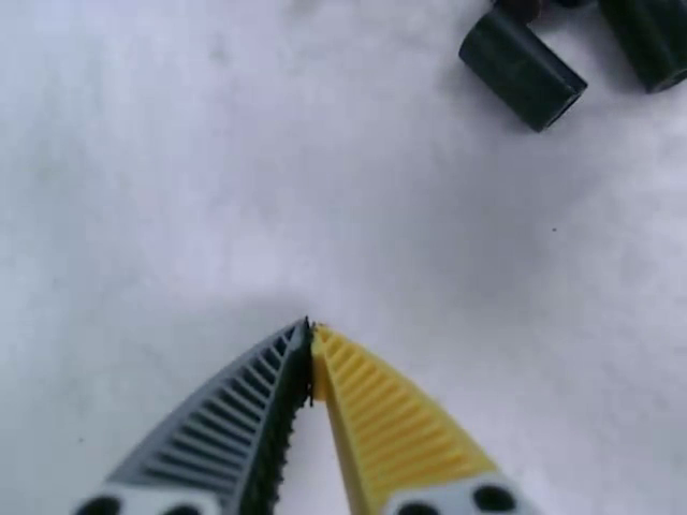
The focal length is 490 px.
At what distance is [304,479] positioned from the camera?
13.3 centimetres

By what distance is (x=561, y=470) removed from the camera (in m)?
0.130

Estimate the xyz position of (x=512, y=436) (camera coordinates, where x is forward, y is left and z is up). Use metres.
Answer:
(0.131, -0.047, -0.049)

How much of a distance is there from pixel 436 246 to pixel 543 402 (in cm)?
5.1

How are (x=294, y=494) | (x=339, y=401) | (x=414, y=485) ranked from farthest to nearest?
(x=294, y=494) > (x=339, y=401) > (x=414, y=485)

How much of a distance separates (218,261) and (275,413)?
0.057 m

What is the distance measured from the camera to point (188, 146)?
146 millimetres

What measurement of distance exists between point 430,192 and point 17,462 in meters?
0.142

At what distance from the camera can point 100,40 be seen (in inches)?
5.96

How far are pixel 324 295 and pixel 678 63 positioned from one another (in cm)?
11.1

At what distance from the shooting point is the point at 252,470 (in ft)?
0.272

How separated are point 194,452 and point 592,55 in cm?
14.5

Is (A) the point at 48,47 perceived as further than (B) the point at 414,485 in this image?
Yes

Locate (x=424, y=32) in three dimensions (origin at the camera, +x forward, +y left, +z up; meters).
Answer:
(0.144, -0.026, 0.065)

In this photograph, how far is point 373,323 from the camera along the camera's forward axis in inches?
5.37

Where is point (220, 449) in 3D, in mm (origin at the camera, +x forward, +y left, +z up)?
(87, 21, -35)

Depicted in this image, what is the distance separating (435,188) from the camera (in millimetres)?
139

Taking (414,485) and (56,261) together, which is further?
(56,261)

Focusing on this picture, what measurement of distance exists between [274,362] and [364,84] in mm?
85

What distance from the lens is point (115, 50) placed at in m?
0.151

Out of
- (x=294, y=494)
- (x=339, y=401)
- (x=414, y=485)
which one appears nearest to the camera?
(x=414, y=485)

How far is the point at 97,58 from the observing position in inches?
5.93
